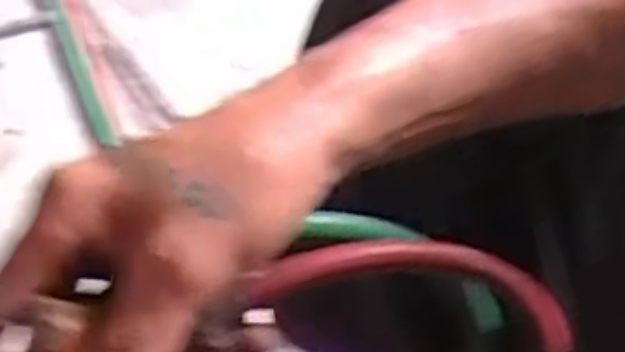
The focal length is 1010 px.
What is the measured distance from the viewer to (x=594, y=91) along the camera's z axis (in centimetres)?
42.3

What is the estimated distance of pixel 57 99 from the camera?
38.10 inches

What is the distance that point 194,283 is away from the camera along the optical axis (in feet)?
1.069

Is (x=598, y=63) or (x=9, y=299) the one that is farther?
(x=598, y=63)

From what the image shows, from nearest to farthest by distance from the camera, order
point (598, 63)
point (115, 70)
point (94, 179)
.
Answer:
point (94, 179) < point (598, 63) < point (115, 70)

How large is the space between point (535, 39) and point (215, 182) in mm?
145

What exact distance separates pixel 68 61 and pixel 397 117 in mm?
694

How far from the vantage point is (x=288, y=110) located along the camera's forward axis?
346 millimetres

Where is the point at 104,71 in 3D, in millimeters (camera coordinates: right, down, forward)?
(-211, -106, 1014)

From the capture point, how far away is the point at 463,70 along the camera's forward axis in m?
0.387

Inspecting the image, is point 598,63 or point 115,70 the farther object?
point 115,70

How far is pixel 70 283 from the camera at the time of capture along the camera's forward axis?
1.185 ft

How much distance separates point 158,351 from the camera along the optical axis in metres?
0.325

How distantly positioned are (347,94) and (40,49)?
72.2 centimetres

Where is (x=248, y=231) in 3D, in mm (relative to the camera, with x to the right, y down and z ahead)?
(-21, 18, 331)

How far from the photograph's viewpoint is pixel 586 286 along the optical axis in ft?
1.570

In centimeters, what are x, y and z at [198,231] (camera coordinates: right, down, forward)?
(-3.7, 1.8, 32.4)

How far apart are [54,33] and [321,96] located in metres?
0.733

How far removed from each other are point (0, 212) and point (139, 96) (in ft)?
0.633

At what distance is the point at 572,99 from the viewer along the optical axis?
421 mm

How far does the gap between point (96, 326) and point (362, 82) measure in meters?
0.125

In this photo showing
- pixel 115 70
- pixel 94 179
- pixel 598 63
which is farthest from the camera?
pixel 115 70
